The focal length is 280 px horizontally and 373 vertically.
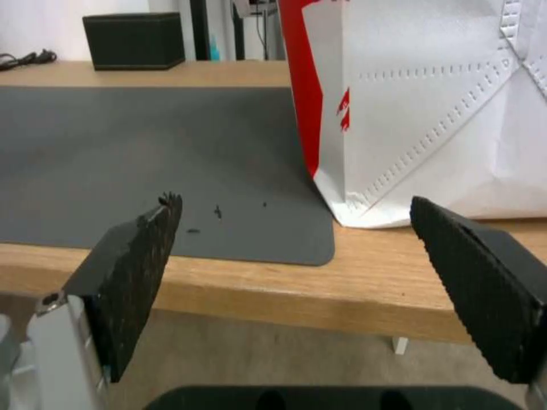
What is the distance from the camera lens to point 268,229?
260 millimetres

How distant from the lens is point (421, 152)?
22.4 centimetres

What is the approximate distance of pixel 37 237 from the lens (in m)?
0.254

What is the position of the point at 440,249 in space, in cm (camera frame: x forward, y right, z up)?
(11.0, 6.6, -1.3)

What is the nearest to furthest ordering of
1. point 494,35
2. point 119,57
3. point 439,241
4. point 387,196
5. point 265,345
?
1. point 439,241
2. point 494,35
3. point 387,196
4. point 119,57
5. point 265,345

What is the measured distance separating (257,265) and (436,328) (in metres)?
0.146

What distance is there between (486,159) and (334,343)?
3.344 ft

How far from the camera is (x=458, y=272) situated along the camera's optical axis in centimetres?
9.9

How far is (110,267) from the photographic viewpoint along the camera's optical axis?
8.2 centimetres

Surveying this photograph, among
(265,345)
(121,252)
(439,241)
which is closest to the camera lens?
(121,252)

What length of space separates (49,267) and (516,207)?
0.403 meters

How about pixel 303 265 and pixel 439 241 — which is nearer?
pixel 439 241

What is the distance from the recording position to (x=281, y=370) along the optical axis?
106.7 centimetres

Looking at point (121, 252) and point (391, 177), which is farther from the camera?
point (391, 177)

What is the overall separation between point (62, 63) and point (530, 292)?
1.088m

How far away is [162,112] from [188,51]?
605 mm

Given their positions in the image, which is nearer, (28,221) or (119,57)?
(28,221)

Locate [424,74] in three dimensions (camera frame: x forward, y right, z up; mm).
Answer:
(204, 111, 73)

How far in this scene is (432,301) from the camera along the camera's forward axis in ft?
0.688

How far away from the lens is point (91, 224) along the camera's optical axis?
10.53 inches

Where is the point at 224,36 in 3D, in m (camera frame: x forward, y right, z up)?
(1.252, -0.228, 0.575)

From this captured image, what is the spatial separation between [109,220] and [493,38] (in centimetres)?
33.6

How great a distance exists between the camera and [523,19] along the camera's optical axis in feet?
0.608
